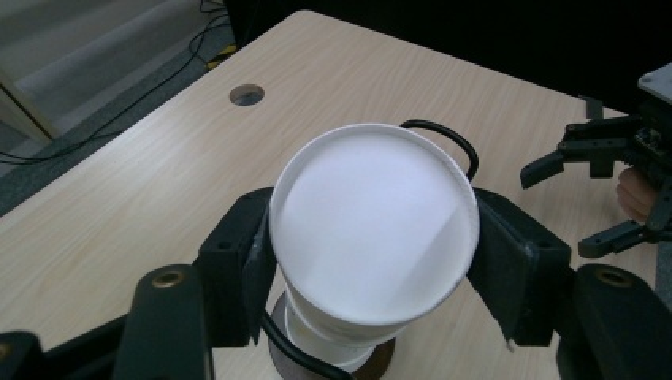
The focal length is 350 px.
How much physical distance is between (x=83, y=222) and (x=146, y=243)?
79 mm

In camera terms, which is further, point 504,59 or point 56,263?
point 504,59

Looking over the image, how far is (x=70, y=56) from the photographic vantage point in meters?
1.289

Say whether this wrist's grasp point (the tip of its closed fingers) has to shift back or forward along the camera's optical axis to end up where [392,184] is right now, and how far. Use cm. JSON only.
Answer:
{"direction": "back", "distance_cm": 2.5}

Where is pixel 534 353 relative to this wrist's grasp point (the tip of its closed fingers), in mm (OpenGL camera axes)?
(158, -131, -174)

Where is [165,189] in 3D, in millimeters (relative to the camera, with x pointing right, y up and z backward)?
(-192, 1, -385)

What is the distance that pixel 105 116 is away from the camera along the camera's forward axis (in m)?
1.406

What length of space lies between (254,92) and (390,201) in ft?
1.463

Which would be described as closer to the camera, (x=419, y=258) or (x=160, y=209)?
(x=419, y=258)

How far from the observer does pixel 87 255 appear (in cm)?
33.7

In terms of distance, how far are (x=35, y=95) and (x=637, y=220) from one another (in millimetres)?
1708

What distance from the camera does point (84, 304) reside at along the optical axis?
1.011ft

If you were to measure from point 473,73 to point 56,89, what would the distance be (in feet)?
4.920

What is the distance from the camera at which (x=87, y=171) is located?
40.0 cm

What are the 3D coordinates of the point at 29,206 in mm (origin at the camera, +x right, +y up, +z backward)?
(-333, -18, -370)

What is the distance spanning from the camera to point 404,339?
0.294 meters

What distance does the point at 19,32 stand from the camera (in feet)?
3.614

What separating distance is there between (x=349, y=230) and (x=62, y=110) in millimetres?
1710

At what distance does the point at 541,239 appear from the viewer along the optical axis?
0.071 meters

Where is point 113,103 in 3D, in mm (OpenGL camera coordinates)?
(-950, 369, -1453)

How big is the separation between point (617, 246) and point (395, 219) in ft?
0.823

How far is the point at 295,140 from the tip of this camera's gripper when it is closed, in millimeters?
333

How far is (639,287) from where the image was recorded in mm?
62

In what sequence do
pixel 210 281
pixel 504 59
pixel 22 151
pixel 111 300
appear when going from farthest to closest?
1. pixel 22 151
2. pixel 504 59
3. pixel 111 300
4. pixel 210 281

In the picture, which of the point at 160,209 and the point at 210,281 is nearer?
the point at 210,281

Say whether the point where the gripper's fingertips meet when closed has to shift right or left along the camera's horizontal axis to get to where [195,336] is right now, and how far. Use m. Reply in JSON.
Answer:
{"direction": "left", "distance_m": 0.031}

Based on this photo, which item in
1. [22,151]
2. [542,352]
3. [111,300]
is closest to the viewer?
[542,352]
